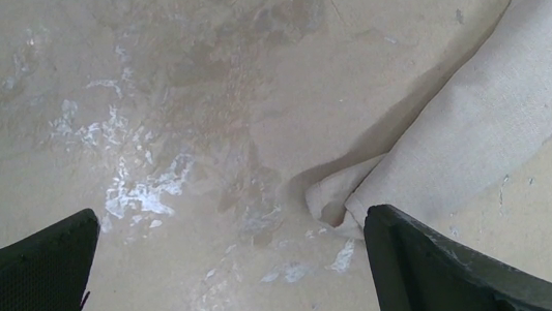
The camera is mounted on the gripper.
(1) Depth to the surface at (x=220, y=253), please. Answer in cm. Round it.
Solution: Approximately 31 cm
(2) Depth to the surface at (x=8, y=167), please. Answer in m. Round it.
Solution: Approximately 0.28 m
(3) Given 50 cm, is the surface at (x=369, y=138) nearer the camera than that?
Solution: Yes
